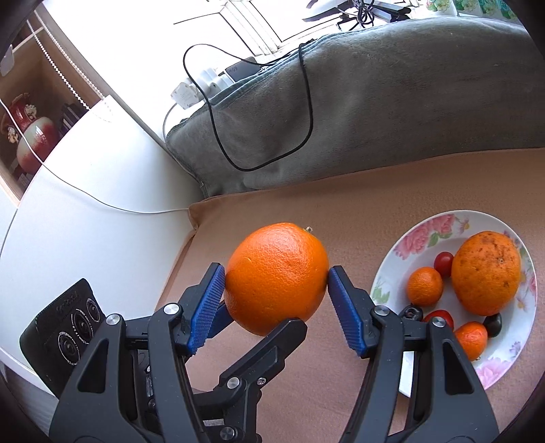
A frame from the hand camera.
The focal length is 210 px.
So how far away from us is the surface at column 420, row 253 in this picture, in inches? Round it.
7
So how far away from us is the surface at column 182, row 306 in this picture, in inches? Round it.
3
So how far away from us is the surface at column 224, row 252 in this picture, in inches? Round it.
15
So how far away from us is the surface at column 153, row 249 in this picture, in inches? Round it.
15
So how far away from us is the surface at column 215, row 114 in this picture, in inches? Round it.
11
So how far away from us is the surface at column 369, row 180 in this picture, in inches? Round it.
11
